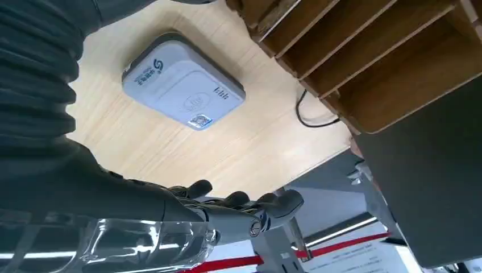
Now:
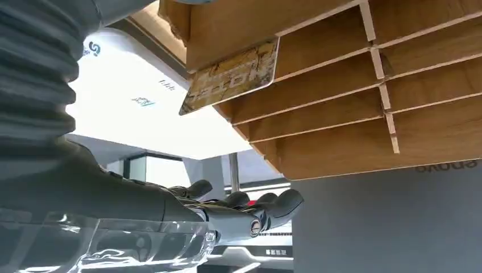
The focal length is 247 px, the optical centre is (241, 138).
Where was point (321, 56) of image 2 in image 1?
out of view
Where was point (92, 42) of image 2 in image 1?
[156, 59]
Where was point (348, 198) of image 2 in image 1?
[445, 152]
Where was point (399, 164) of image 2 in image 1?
out of view
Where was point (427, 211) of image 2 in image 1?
out of view
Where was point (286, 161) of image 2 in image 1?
[361, 118]
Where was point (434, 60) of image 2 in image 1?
out of view
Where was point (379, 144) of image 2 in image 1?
[460, 54]
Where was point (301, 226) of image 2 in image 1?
[402, 203]
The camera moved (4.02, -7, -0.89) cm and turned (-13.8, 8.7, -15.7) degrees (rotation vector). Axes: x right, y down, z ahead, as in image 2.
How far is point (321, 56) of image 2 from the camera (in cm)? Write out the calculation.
Same point in image 1: out of view, so can't triangulate
Depth ~ 13.4 cm
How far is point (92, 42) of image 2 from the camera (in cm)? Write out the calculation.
Same point in image 1: (156, 59)
Lens distortion: small
With the camera's turn undone = (156, 59) rotated by (13.8, -8.7, 15.7) degrees = (136, -52)
Disparity in y = -52 - 42 = -94 px
Pixels from centre = -52 - 138 = -190 px
Depth = (focal length * move down - pixels from centre * move ahead) / disparity = (247 * (-7) - (-190) * (-0.89)) / (-94) = (-1729 - 169.1) / (-94) = -1898.1 / (-94) = 20.2 cm
